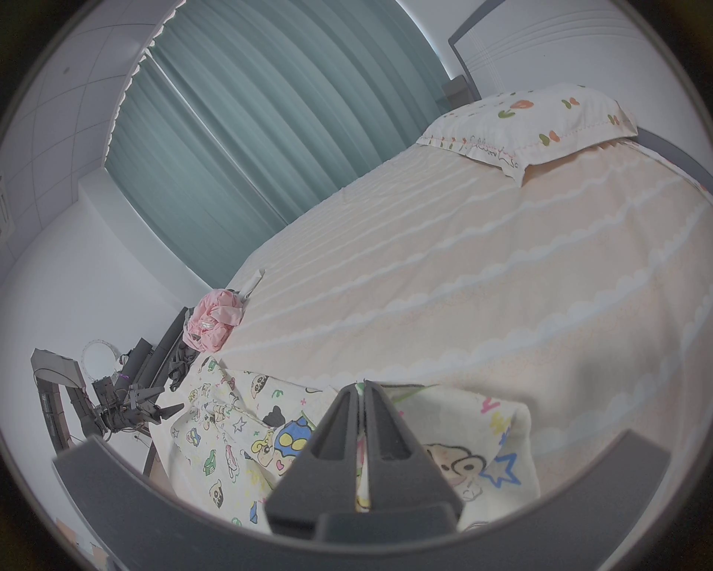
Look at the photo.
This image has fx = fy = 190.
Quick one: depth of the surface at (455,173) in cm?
About 36 cm
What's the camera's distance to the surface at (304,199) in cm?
About 145 cm
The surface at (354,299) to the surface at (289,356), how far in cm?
About 13 cm
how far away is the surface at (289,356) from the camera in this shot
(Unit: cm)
About 27 cm
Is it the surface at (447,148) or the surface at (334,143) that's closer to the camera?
The surface at (447,148)
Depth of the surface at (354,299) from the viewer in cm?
About 28 cm
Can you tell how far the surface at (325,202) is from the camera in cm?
About 111 cm
